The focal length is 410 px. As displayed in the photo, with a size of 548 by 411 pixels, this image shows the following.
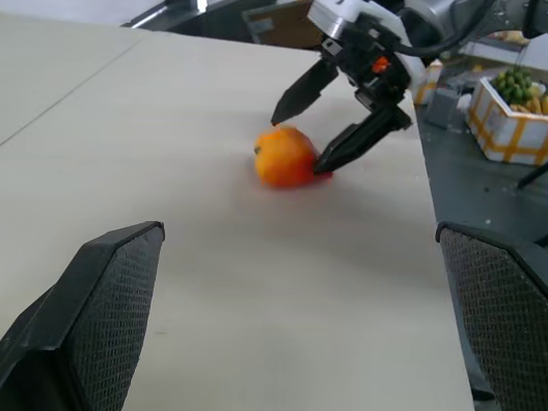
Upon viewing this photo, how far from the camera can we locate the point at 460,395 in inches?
8.30

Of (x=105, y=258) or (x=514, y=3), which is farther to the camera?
(x=514, y=3)

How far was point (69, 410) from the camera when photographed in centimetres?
6.1

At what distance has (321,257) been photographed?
0.920ft

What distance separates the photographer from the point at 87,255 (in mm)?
73

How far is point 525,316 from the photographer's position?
7.1 centimetres

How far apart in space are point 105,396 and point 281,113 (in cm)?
32.3

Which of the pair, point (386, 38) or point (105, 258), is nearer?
point (105, 258)

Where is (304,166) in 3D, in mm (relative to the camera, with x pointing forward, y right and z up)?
(326, 24, 31)

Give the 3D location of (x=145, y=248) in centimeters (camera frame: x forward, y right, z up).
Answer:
(9.0, -2.8, -0.9)

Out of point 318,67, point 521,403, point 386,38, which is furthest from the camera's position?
point 318,67

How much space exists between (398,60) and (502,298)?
0.772ft

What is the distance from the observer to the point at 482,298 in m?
0.085

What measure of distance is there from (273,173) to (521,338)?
0.259m

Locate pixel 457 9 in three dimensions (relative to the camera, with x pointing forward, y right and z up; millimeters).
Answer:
(304, 136, 145)

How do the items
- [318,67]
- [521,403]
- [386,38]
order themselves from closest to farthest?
[521,403] < [386,38] < [318,67]

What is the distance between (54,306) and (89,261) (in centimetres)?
1.1

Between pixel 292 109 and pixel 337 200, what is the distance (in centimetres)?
9.6

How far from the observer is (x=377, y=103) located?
1.010 ft

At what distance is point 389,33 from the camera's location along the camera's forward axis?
0.272m

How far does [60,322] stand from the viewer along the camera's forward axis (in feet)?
0.195
